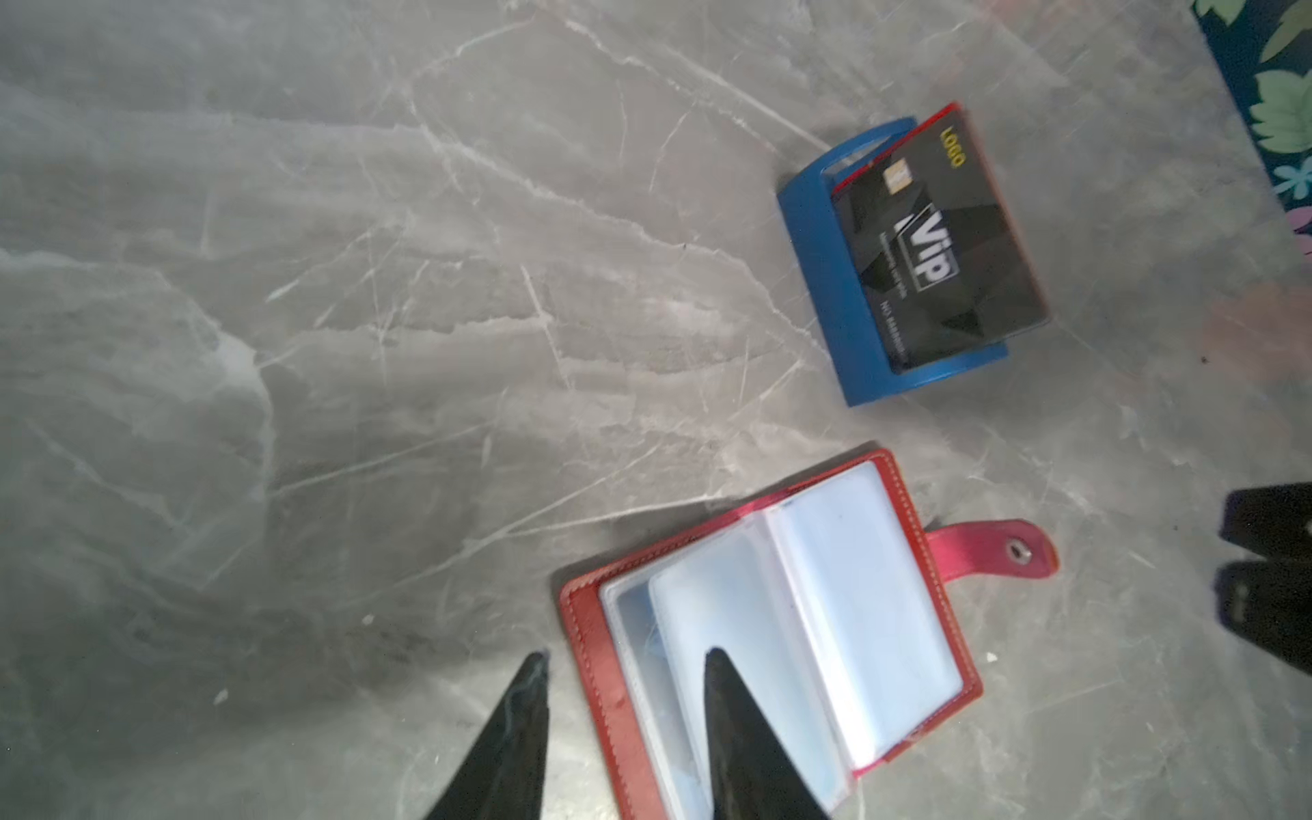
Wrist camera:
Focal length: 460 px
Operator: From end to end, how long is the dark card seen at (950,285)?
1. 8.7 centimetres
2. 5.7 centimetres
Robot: 1
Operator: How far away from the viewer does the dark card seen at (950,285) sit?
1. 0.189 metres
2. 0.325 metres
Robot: 1
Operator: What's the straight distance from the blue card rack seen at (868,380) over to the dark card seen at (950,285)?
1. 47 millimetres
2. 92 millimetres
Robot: 1
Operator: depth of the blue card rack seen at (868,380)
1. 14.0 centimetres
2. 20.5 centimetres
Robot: 2
